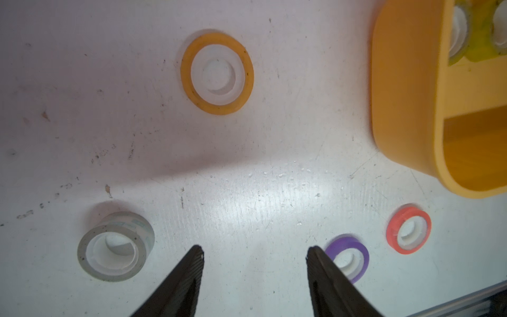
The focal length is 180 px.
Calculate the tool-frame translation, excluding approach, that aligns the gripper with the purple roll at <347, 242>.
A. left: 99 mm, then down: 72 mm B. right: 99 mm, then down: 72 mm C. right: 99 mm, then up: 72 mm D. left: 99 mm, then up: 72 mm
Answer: B.
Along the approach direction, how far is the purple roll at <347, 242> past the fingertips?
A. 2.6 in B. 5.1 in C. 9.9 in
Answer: A.
